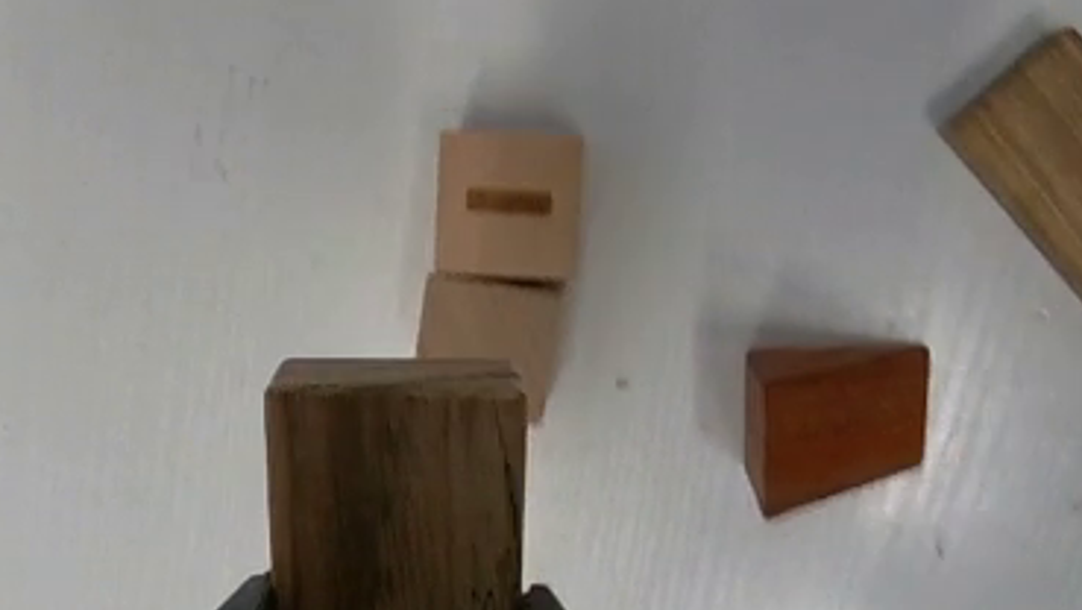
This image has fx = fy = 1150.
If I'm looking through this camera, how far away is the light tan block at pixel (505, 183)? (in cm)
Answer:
24.0
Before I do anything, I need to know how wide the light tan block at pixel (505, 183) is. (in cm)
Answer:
3.0
